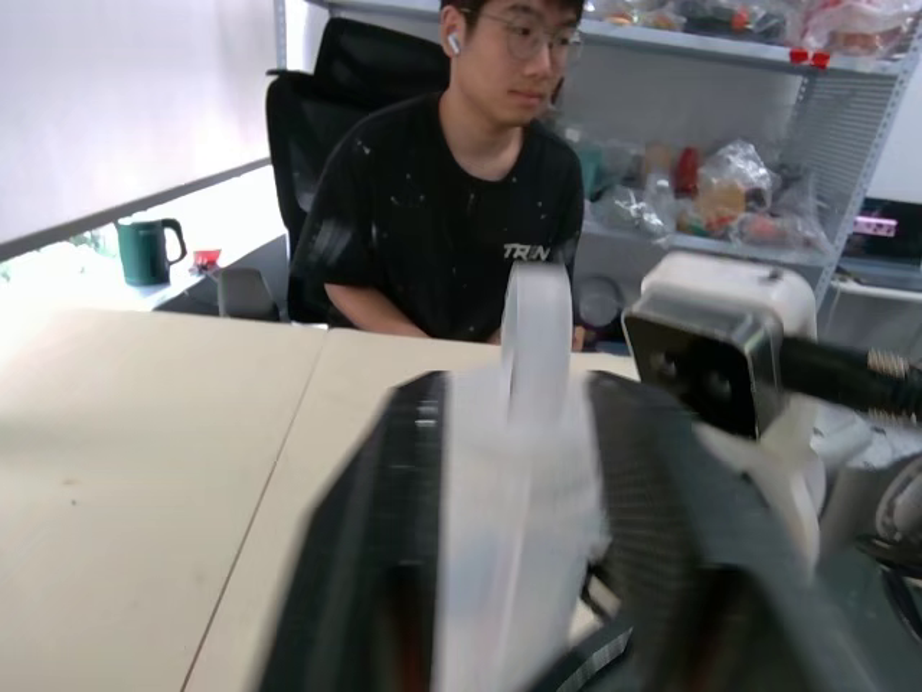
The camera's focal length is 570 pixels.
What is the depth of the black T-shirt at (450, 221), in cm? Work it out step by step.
Real span ≈ 42.5 cm
Edge pixels: (316, 196), (575, 245)
Span in the image = sqrt((575 - 316)^2 + (245 - 196)^2) = 264 px
Depth = focal length * real span / span in the image = 570 * 42.5 / 264 = 91.8 cm
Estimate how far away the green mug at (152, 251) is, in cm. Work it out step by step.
Real span ≈ 15.4 cm
Edge pixels: (149, 221), (156, 282)
Span in the image = sqrt((156 - 149)^2 + (282 - 221)^2) = 61 px
Depth = focal length * real span / span in the image = 570 * 15.4 / 61 = 143.9 cm
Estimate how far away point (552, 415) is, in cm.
9.9
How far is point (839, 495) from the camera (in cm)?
21.8
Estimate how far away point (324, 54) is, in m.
1.094
